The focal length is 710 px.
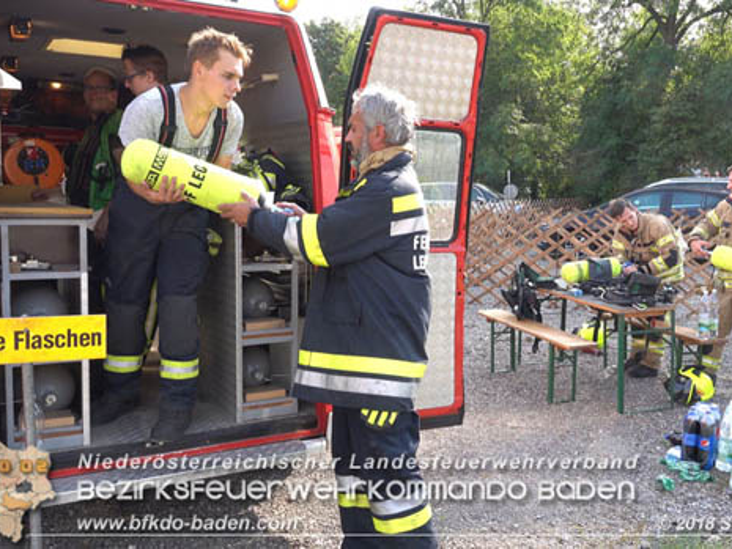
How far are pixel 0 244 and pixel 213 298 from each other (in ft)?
3.77

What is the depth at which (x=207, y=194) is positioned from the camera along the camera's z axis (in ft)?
9.57

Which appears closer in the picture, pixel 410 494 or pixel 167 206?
pixel 410 494

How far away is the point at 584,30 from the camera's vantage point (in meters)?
24.7

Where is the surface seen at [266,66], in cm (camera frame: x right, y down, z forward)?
(-60, -126, 435)

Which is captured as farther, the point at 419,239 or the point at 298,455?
the point at 298,455

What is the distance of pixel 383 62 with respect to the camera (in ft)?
11.7

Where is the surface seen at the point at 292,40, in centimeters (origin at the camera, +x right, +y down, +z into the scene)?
(-37, -117, 359)

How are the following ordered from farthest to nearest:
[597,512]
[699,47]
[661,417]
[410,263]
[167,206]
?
[699,47], [661,417], [597,512], [167,206], [410,263]

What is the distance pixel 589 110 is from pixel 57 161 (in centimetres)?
2095

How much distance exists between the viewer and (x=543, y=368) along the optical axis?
709 centimetres

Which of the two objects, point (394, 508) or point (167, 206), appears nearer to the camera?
point (394, 508)

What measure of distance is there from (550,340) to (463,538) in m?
2.37

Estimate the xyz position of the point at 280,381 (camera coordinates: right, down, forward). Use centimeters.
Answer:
(-47, 60, 404)

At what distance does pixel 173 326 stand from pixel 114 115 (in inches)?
61.9

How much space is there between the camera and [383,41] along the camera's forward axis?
11.6 feet

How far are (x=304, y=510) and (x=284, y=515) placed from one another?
0.11m

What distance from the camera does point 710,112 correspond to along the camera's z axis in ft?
63.1

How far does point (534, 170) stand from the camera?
2482 cm

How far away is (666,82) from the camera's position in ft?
68.4

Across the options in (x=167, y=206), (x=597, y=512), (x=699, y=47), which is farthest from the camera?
(x=699, y=47)

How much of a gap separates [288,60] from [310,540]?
8.46ft

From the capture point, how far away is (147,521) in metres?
3.70
